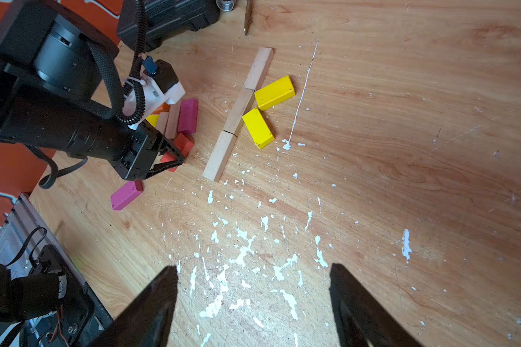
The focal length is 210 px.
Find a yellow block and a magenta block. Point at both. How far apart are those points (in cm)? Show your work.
Yellow block: at (273, 94), depth ~ 32.0 cm
Magenta block: at (190, 105), depth ~ 38.2 cm
Offset across the image ~ 14.9 cm
Depth offset = 38.2 - 32.0 = 6.2 cm
Total distance = sqrt(offset across the image**2 + depth offset**2) = sqrt(14.9**2 + 6.2**2) = 16.1 cm
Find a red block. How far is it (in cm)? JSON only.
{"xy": [182, 142], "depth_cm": 36.3}
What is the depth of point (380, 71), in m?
0.284
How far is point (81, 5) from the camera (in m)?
0.511
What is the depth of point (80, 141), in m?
0.225
